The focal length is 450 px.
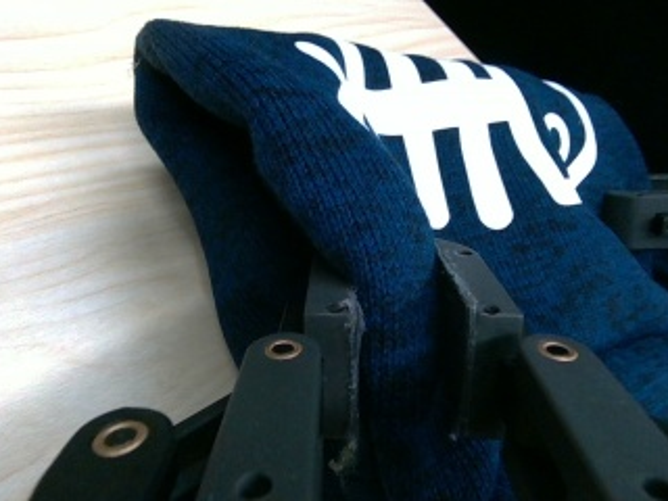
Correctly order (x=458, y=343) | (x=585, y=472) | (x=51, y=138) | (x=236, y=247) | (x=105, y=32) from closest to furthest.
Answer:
(x=585, y=472) < (x=458, y=343) < (x=236, y=247) < (x=51, y=138) < (x=105, y=32)

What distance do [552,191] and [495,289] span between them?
89 mm

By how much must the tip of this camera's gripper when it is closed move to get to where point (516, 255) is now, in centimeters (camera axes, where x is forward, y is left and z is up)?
(1.9, -4.0, 0.6)

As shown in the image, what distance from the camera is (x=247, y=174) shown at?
0.112m

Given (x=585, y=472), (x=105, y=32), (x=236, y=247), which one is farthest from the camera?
(x=105, y=32)

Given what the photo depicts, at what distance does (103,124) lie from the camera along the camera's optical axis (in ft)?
0.492

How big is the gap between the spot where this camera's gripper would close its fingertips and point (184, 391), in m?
0.060

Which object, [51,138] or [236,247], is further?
[51,138]

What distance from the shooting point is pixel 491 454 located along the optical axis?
8.4 centimetres

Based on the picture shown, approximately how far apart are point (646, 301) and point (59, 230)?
0.183m

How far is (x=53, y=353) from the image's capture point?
0.108 meters

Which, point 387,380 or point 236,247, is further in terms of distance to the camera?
point 236,247

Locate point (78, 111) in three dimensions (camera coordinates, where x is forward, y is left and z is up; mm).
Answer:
(148, 82, 45)

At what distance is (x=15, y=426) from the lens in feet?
0.320

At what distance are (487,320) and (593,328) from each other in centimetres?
7.9

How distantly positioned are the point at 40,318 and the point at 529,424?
0.109 meters

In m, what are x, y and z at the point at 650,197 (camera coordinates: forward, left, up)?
(0.178, -0.129, 0.022)

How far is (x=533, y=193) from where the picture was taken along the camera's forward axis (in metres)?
0.149

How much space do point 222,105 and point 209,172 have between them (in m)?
0.026

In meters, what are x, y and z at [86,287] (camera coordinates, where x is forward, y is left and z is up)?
(0.120, 0.064, -0.009)

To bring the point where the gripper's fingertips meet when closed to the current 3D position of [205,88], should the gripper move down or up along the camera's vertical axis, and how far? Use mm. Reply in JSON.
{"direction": "up", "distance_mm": 40}

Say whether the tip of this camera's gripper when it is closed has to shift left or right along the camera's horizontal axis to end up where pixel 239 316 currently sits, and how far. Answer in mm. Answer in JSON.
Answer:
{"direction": "left", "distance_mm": 36}

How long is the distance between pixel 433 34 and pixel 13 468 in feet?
1.100

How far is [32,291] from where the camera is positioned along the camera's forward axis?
113 millimetres

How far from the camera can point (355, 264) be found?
0.279 feet

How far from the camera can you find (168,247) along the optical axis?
137 mm

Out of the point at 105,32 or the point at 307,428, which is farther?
the point at 105,32
